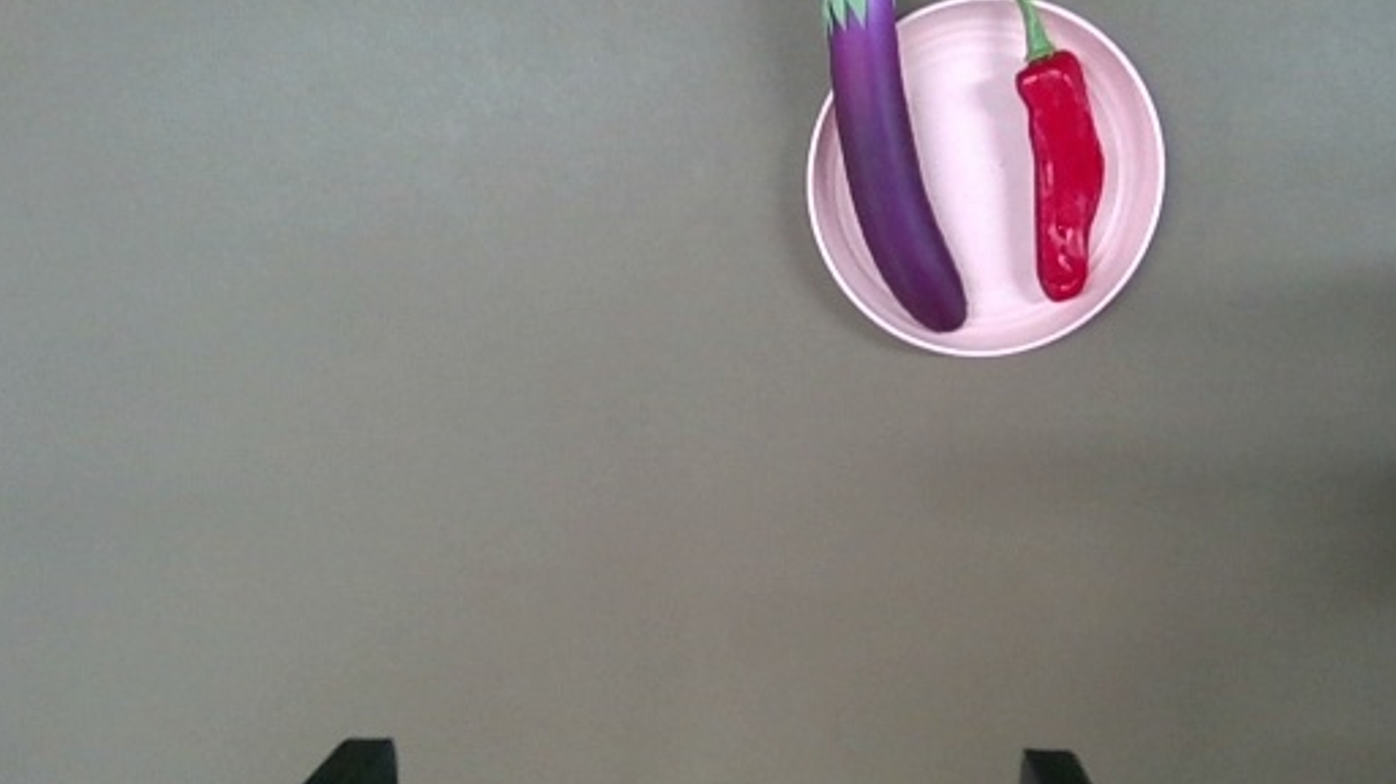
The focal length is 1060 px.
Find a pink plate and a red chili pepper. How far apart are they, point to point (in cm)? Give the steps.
Pink plate: pixel (964, 47), depth: about 58.9 cm
Red chili pepper: pixel (1054, 88), depth: about 56.0 cm
Offset across the image: about 5.3 cm
Depth offset = 58.9 - 56.0 = 2.9 cm
Distance = sqrt(offset across the image^2 + depth offset^2) = sqrt(5.3^2 + 2.9^2) = 6.0 cm
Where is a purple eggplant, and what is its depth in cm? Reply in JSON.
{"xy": [896, 221], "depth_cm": 57.3}
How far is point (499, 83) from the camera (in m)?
0.614
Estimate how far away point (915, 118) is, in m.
0.600
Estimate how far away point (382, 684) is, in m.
0.705
